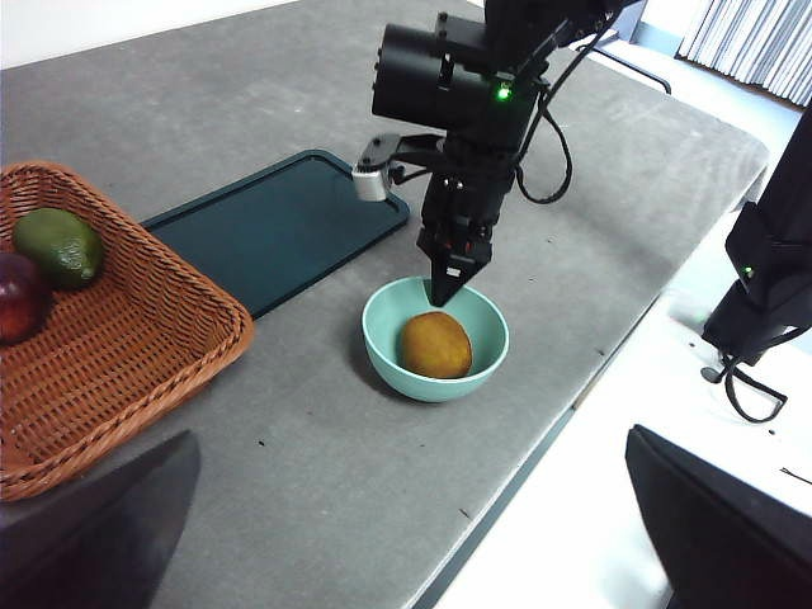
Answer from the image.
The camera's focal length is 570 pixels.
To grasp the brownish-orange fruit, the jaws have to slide right.
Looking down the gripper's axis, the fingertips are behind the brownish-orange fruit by 32 cm.
